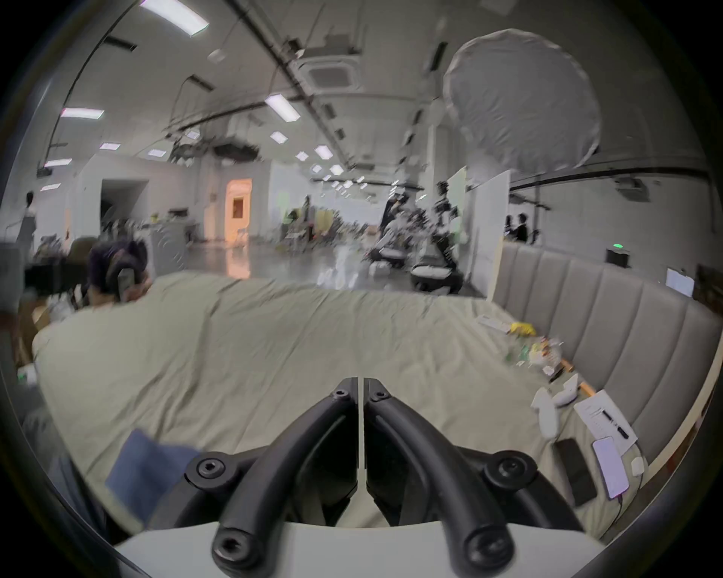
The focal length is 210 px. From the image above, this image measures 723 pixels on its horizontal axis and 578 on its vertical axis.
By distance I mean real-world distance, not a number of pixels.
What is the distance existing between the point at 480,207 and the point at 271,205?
625.5cm

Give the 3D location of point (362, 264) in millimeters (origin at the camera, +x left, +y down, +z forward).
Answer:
(-9, -513, 4404)

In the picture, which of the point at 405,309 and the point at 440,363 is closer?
the point at 440,363

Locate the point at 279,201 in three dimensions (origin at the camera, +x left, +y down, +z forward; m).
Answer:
(2.820, -3.014, 6.624)

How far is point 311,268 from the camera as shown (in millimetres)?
3842

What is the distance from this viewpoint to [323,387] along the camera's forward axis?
0.400 metres

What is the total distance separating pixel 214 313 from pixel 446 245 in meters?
2.673

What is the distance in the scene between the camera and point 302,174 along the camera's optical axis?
680.4 centimetres

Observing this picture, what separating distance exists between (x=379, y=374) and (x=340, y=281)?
2785 millimetres

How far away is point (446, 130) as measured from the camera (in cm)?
475.8

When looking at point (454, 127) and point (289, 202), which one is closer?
point (454, 127)

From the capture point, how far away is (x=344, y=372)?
0.457 m

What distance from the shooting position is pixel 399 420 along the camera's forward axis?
0.069 meters

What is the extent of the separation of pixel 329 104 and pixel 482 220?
596.9 cm

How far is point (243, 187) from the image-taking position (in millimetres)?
6210

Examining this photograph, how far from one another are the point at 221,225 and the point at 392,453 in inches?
331.04

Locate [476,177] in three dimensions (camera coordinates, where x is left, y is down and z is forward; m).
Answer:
(-3.536, -3.450, 5.389)

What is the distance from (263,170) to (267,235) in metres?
2.322

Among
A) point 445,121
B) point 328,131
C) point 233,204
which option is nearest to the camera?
point 445,121

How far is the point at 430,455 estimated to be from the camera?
50 millimetres

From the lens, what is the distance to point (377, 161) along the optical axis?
6729mm

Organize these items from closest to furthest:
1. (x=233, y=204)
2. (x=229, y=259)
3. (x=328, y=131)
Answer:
1. (x=229, y=259)
2. (x=328, y=131)
3. (x=233, y=204)
